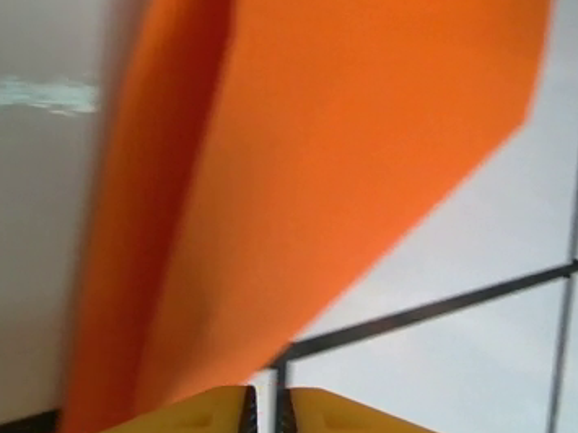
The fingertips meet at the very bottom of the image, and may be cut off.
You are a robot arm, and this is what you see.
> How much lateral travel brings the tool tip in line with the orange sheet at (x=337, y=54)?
1.2 cm right to line up with the orange sheet at (x=337, y=54).
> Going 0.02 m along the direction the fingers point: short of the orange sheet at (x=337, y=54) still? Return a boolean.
true
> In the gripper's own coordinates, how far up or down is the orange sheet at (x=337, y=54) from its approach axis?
The gripper's vertical error to the orange sheet at (x=337, y=54), expressed in its own frame, is 4.2 cm up.
